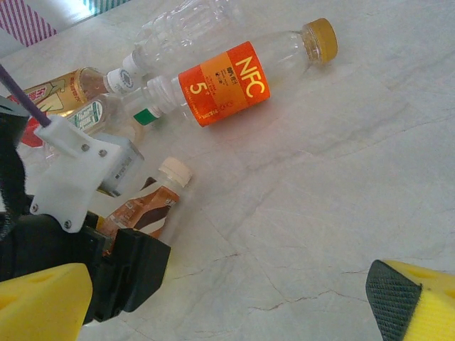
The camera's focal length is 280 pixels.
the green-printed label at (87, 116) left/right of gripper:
Left
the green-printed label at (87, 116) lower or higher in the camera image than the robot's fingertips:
Higher
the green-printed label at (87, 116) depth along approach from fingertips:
23 centimeters
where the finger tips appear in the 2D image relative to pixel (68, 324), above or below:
Above
